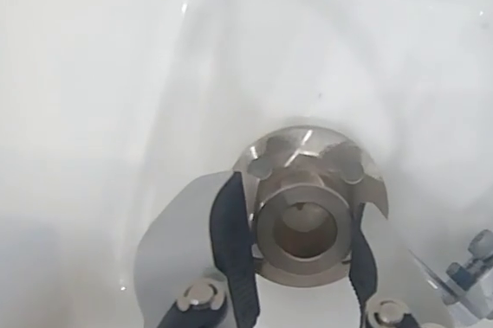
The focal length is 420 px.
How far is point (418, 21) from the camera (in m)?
0.128
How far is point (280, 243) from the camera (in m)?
0.137
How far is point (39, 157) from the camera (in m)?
0.145
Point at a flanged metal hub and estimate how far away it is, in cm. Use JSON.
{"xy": [307, 176], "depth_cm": 13.1}
